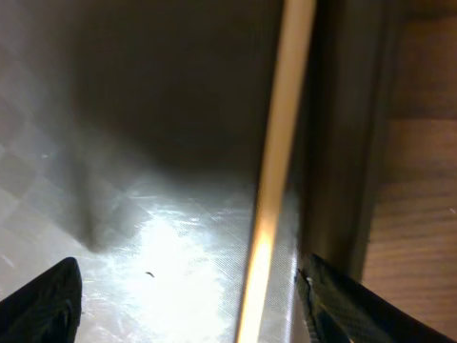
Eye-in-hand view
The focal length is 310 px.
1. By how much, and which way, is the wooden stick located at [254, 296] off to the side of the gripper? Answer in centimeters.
Around 2.5 cm right.
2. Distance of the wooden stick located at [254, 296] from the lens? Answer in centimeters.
Depth: 11.1 cm.
